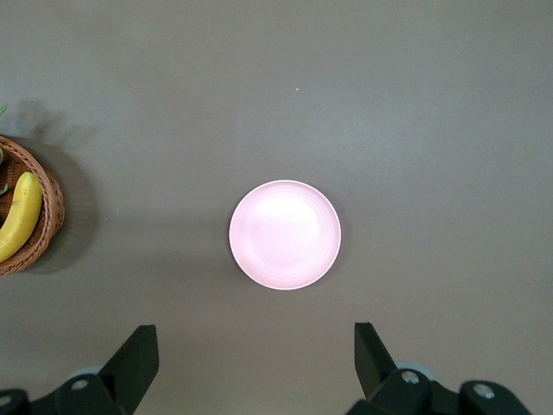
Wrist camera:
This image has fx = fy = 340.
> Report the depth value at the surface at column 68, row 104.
~60.4 cm.
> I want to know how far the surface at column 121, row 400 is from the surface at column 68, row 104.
~64.2 cm.
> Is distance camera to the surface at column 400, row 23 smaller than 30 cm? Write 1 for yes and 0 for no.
0
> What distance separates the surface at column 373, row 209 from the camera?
~59.9 cm.
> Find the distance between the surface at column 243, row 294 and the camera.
~62.7 cm.
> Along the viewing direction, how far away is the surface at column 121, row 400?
~11.6 cm.
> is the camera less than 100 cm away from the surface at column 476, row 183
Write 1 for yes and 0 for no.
1
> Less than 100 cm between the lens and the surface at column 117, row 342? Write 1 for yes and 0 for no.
1
